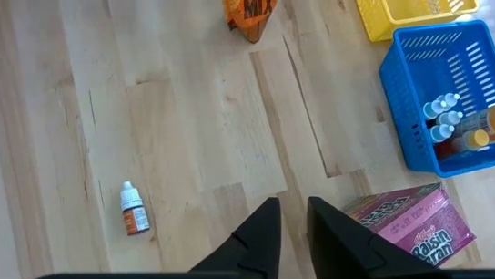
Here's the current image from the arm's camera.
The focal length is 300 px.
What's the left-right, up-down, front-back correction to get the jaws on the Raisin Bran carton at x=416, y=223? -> right 80 mm / down 44 mm / forward 63 mm
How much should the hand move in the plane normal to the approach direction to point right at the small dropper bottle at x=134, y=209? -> left 131 mm / down 73 mm
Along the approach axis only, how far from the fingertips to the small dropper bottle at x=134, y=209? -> 132 mm
